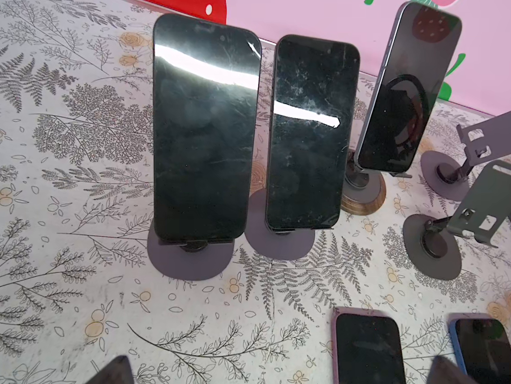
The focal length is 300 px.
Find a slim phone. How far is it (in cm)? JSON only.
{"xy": [206, 54], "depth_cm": 20.1}
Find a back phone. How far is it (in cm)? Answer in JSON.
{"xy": [478, 335], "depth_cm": 33.2}
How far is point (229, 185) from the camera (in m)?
0.234
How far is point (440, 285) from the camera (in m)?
0.360
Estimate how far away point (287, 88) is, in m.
0.236
